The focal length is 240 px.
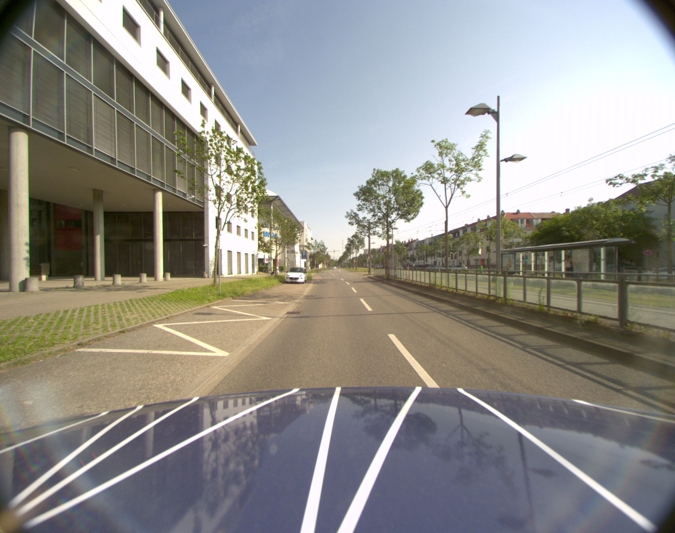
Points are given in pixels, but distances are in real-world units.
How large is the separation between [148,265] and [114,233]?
4987 millimetres

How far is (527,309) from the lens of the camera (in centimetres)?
620

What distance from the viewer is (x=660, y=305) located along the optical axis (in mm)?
8430

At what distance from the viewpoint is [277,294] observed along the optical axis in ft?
46.5

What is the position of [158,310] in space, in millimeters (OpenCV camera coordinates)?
(-6027, 1395, 7943)

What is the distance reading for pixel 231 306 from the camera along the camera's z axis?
32.5 feet

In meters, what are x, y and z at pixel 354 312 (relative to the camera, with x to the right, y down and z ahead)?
(0.57, 1.58, 8.53)

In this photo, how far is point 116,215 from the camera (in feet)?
82.8

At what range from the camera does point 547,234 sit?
3850cm

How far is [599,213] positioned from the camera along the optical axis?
2482 cm

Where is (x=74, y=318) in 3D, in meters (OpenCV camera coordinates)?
(-7.13, 1.33, 6.38)

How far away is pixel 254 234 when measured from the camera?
3729cm

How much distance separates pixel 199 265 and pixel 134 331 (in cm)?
2218

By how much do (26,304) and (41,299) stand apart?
119 cm

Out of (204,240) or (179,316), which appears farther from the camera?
(204,240)

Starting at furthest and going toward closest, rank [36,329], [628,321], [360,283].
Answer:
1. [360,283]
2. [36,329]
3. [628,321]

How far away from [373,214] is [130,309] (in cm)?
1853

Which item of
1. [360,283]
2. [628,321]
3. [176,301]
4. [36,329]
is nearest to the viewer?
[628,321]

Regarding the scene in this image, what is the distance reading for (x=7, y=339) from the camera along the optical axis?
4.69 m

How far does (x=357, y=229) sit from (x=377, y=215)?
2.97 m

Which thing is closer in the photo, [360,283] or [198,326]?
[198,326]

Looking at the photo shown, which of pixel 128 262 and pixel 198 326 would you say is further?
pixel 128 262

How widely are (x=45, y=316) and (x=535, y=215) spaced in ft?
253
